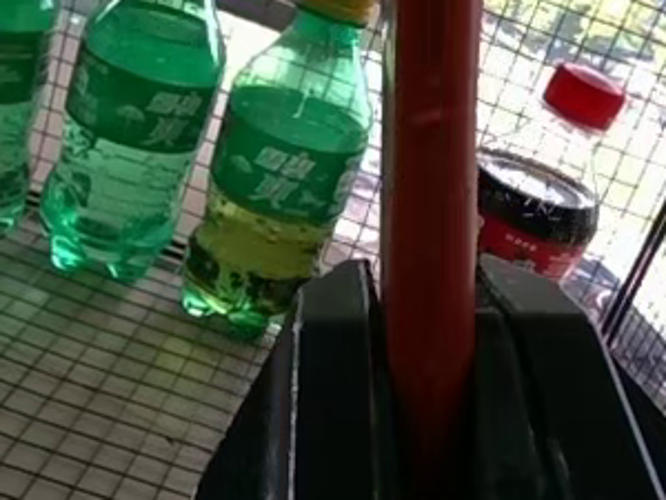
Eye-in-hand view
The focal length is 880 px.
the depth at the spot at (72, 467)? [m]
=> 0.285
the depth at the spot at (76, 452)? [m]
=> 0.291
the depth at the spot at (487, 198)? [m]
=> 0.336
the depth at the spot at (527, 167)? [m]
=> 0.342
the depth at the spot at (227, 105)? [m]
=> 0.352
